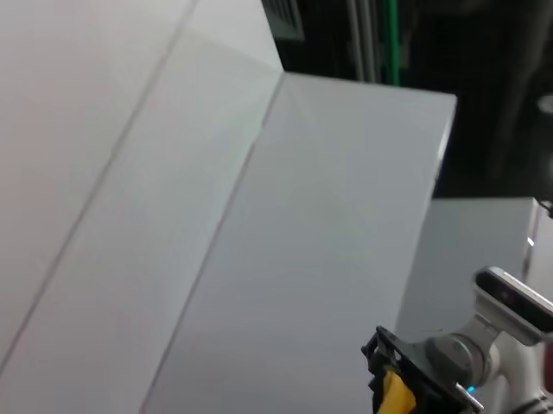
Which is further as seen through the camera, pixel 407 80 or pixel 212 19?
pixel 407 80

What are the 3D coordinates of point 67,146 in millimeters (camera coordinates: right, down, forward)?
(-248, -78, 647)

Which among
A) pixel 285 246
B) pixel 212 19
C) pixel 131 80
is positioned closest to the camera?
pixel 131 80

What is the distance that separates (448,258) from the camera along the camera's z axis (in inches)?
60.52

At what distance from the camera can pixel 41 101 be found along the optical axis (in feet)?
1.96

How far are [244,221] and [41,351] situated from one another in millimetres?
494

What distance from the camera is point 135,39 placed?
0.72 m

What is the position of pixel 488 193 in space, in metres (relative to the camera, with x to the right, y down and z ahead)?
(1.652, -0.125, 4.028)

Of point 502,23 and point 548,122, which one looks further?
point 548,122

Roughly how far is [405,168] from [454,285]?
0.57 metres

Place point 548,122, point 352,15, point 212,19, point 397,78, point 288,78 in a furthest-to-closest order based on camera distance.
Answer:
point 548,122 > point 397,78 > point 352,15 > point 288,78 > point 212,19

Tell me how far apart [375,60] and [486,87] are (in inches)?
34.72

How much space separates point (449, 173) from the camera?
13.623 feet

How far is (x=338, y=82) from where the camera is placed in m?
1.20

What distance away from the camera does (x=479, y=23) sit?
295.0 centimetres

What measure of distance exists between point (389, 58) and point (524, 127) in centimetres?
173.8

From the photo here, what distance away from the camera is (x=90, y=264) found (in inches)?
28.82

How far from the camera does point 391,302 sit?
95.7 cm

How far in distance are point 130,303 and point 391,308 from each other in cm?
45.6

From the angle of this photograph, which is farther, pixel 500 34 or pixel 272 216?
pixel 500 34

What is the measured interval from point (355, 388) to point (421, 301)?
0.68 m

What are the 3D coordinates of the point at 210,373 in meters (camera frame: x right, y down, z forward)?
(-0.110, 0.298, 0.957)

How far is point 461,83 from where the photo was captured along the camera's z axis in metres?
3.45
